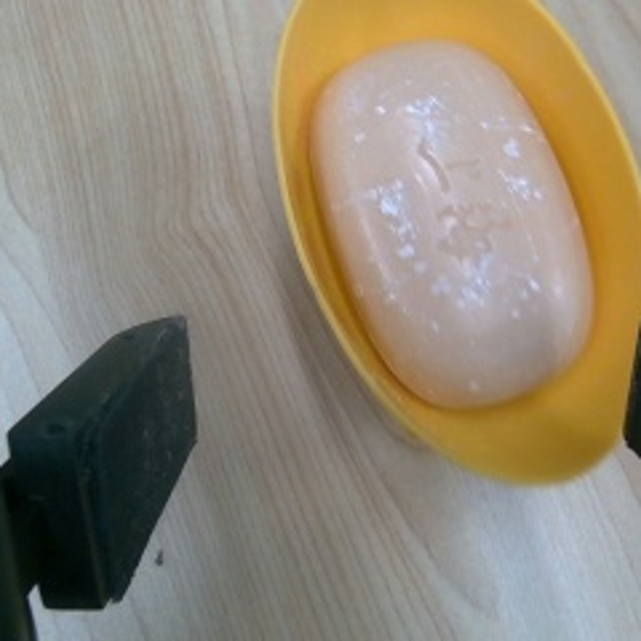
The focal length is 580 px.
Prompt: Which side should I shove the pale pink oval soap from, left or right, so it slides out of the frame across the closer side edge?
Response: left

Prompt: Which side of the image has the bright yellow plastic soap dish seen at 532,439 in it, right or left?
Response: right

